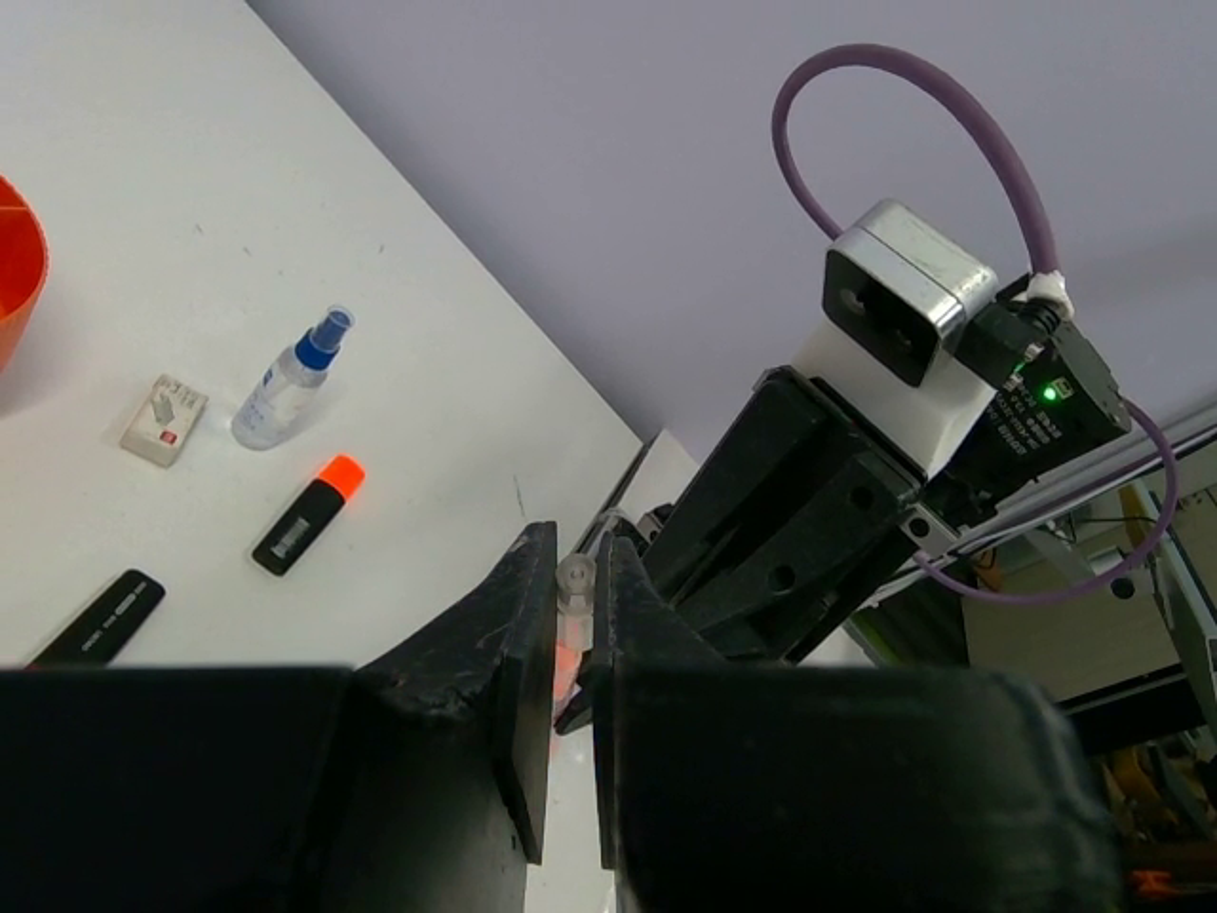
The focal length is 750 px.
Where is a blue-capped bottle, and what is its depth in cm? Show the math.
Position in the image: (289, 385)
Opposite edges: (274, 363), (316, 392)
Size in pixels = √((316 − 274)² + (392 − 363)²) = 51 px
True size ≈ 3.0 cm
Depth = focal length × true size / size in pixels = 750 × 3.0 / 51 = 44.1 cm
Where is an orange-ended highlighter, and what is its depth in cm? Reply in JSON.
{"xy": [339, 480], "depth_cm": 52.5}
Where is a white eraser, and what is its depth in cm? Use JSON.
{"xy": [158, 432], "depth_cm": 44.8}
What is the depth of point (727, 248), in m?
0.781
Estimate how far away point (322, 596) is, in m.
0.487
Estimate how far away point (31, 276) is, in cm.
37.5
